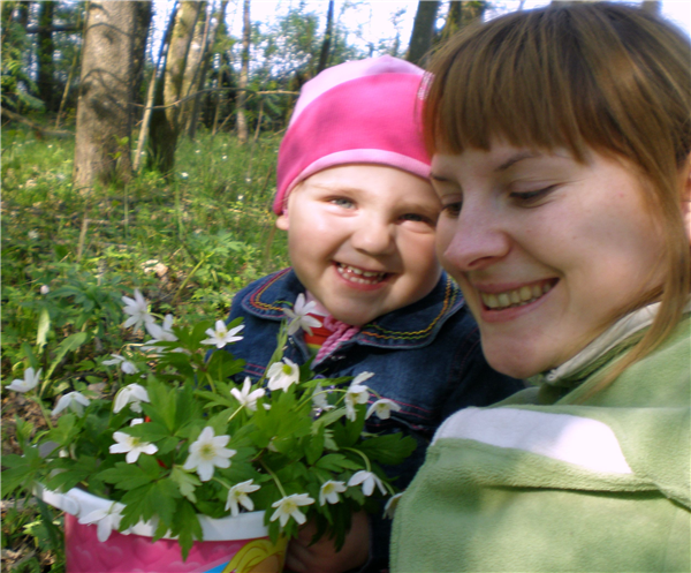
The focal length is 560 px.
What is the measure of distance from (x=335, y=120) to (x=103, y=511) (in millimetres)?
1231

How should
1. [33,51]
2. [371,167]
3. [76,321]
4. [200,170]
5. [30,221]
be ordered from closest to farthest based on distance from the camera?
[371,167] → [76,321] → [30,221] → [200,170] → [33,51]

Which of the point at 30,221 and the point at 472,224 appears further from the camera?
the point at 30,221

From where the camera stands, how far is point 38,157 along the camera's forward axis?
17.4 feet

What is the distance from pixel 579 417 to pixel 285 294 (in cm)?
138

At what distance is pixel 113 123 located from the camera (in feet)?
13.9

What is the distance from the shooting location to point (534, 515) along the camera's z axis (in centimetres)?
81

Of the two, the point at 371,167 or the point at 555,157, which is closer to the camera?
the point at 555,157

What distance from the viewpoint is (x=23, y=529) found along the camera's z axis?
1.79 m

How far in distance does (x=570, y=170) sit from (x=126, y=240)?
9.57 feet

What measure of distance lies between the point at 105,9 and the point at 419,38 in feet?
11.6

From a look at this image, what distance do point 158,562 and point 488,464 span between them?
712 mm

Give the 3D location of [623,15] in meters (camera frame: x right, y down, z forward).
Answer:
(0.57, -0.56, 1.16)

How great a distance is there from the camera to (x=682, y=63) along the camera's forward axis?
107cm

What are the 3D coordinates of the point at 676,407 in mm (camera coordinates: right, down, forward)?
(469, 171, 795)

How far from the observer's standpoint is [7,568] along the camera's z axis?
1669 millimetres

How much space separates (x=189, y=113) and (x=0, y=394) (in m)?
4.59

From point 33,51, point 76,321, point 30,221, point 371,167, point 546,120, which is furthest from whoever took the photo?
point 33,51

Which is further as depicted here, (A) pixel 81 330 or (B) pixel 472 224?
(A) pixel 81 330

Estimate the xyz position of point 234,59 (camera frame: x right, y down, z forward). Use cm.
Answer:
(-180, -367, 909)

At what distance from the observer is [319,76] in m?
1.90

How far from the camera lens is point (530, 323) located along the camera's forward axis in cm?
114

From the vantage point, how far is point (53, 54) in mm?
15102
